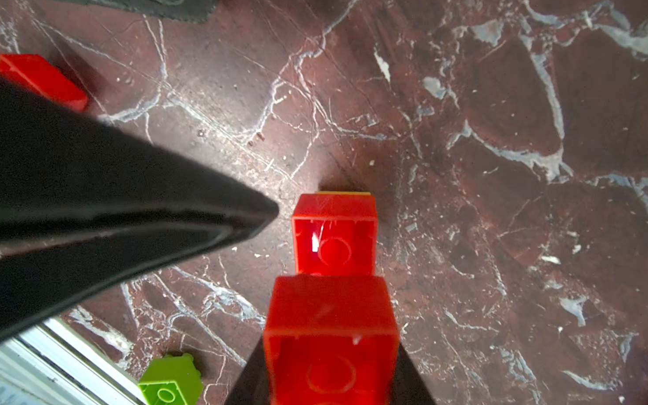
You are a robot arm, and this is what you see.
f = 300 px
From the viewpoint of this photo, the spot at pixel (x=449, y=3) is 13 cm away.
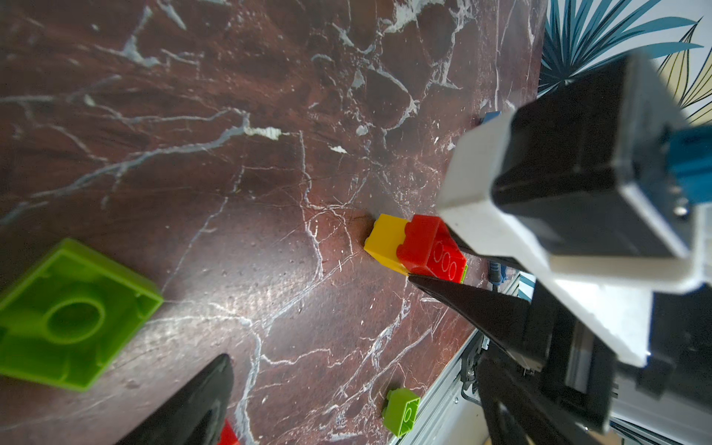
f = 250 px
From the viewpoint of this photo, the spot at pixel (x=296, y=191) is 15 cm away.
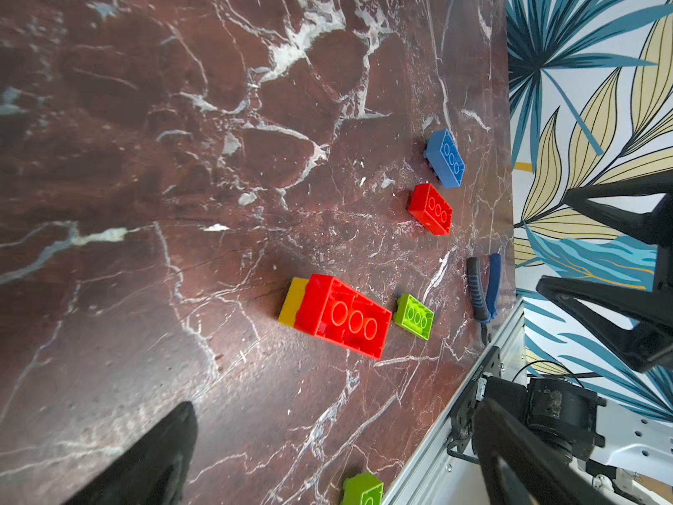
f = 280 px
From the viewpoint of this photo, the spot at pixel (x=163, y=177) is 15 cm away.
